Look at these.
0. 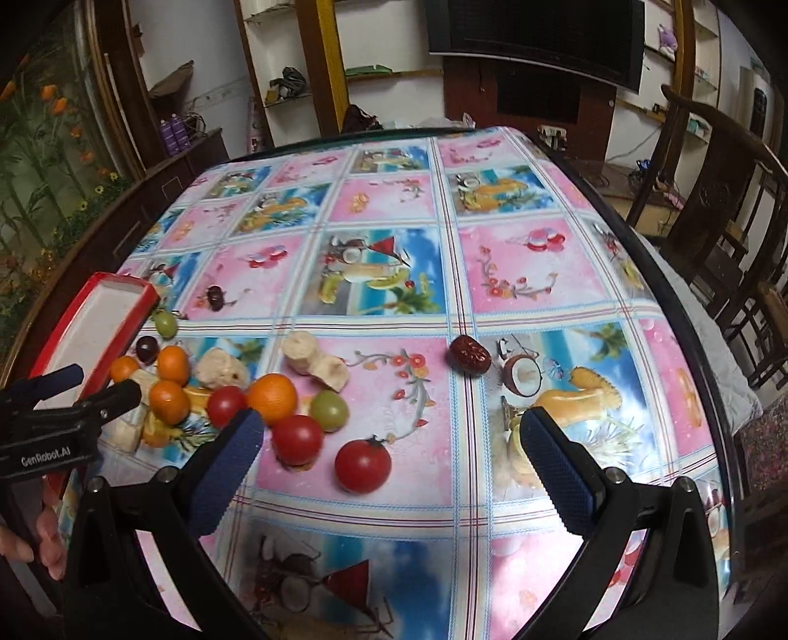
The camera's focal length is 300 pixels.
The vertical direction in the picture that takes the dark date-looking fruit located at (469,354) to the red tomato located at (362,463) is down.
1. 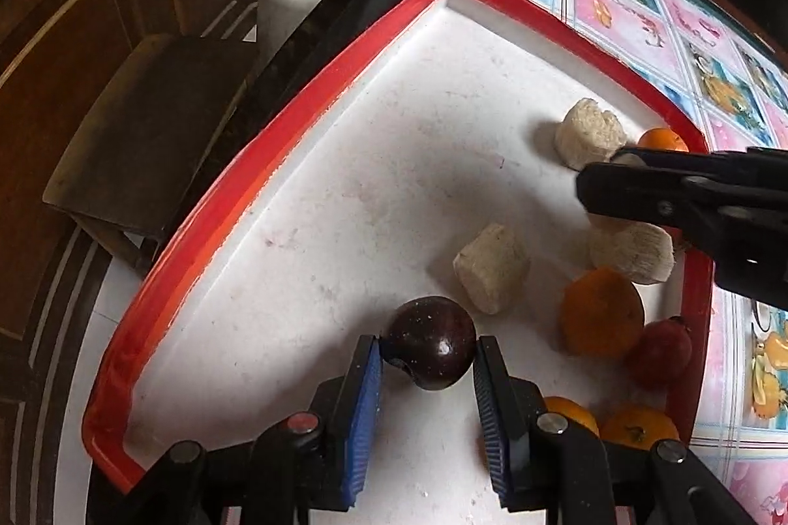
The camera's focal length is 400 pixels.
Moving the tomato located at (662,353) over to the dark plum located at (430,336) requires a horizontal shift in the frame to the left.
